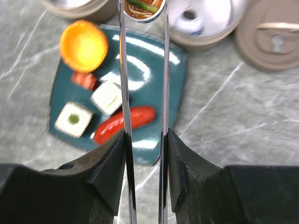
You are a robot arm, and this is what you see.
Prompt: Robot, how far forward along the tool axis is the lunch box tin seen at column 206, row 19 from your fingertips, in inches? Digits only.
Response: 7.4

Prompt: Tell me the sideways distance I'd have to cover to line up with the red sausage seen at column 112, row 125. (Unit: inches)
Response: left: 2.0

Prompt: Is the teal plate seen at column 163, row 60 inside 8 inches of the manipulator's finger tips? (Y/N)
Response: Y

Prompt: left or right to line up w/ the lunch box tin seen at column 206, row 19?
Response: right

